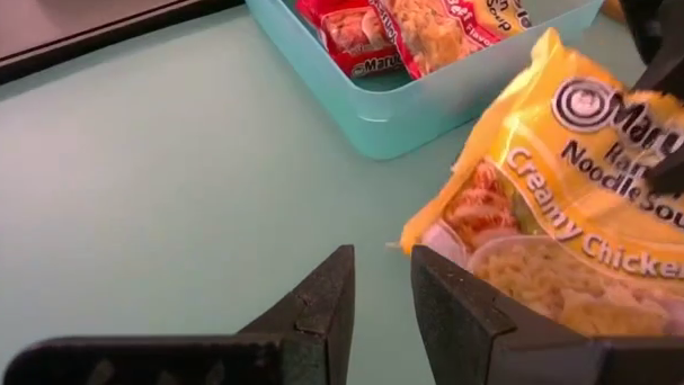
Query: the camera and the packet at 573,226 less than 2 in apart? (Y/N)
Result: N
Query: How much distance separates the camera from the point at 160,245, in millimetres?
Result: 218 mm
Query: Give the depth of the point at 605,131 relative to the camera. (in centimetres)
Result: 13.4 cm
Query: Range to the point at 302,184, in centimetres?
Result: 23.6 cm
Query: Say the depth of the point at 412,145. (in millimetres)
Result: 236 mm
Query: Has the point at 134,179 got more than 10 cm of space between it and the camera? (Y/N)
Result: Y
